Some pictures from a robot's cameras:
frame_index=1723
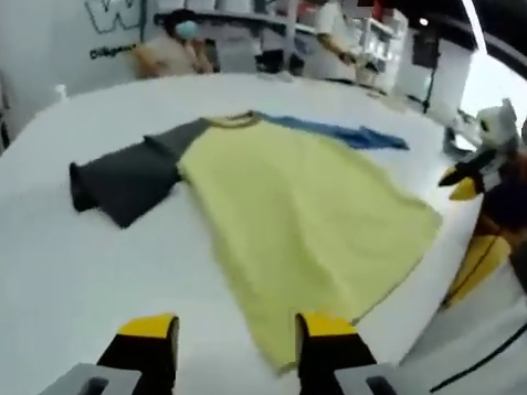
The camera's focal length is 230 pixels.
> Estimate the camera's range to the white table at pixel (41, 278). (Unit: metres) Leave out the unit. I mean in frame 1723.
0.139
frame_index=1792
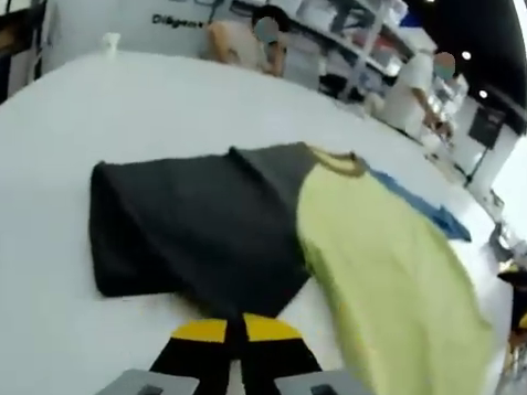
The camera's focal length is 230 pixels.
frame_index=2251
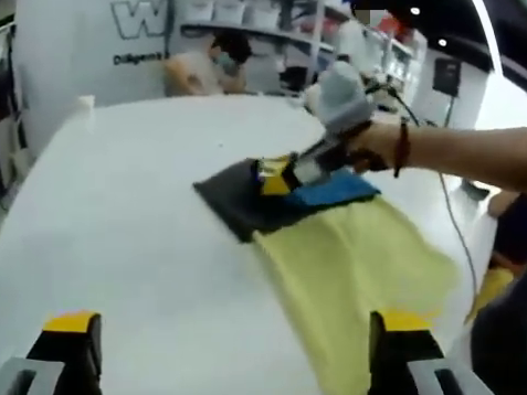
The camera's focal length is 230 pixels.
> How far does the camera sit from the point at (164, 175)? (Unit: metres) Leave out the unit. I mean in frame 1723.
0.282
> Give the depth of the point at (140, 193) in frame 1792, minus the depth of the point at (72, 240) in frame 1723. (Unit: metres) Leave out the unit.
-0.031
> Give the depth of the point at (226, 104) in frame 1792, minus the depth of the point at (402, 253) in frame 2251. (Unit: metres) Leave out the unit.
0.069
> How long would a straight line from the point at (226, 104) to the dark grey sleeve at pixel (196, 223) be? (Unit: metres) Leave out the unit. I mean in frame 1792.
0.316
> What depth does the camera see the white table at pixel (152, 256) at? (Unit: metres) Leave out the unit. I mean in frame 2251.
0.260
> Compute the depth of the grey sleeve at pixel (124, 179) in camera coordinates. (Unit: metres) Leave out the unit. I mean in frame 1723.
0.264
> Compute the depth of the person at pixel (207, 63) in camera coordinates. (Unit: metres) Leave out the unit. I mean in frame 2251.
1.337
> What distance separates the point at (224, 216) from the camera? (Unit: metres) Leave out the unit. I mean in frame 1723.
0.243
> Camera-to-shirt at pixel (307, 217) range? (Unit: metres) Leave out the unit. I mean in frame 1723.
0.264
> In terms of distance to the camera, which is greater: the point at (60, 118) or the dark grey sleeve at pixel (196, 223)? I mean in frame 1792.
point at (60, 118)
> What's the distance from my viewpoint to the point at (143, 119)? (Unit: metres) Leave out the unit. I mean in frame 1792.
0.263
